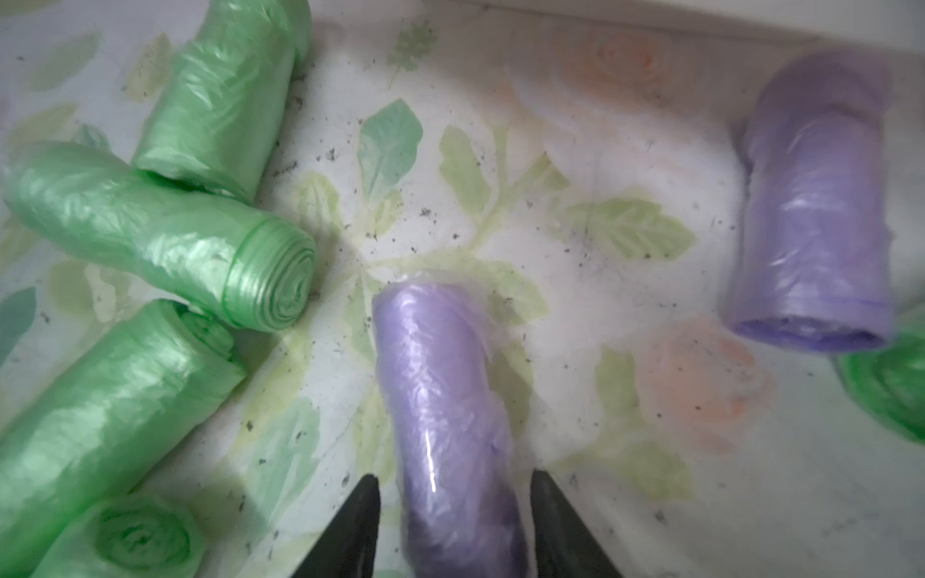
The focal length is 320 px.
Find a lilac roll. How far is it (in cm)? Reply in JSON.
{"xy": [811, 294], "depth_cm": 9.8}
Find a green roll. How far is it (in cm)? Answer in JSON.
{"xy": [213, 123], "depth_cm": 12.2}
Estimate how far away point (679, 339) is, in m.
0.12
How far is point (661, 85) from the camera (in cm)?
15.5
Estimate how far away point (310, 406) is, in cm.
11.9
